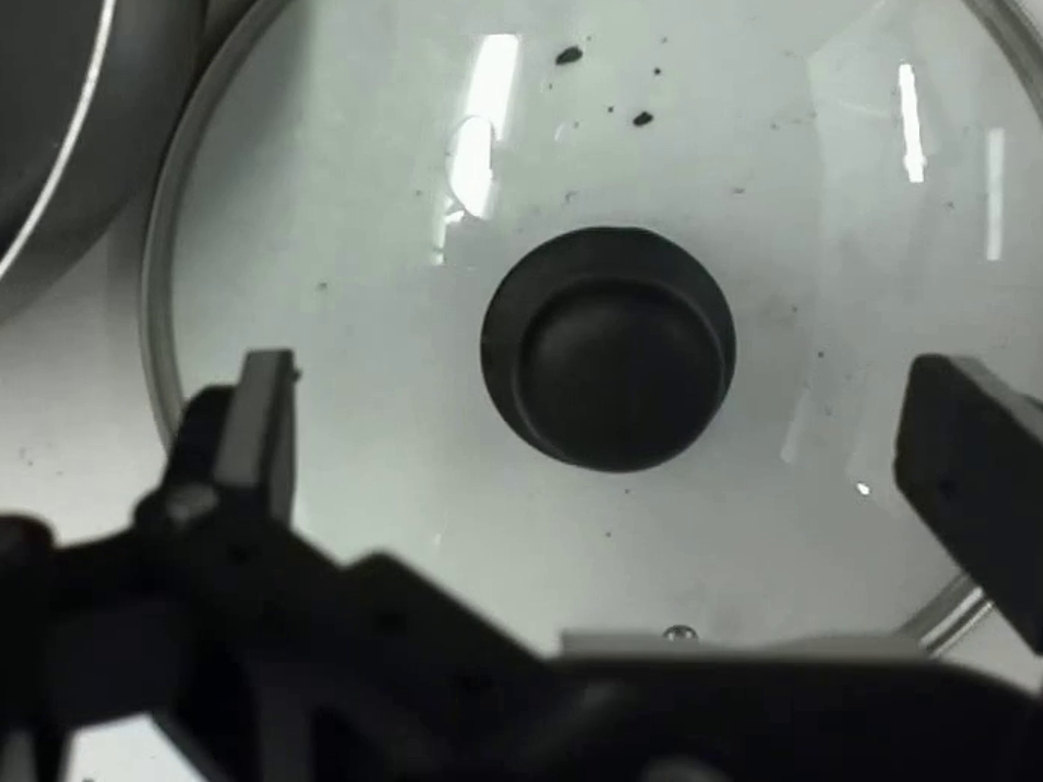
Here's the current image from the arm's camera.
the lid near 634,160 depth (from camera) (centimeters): 29.2
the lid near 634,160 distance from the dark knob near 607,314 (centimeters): 5.2
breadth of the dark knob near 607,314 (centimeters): 6.3
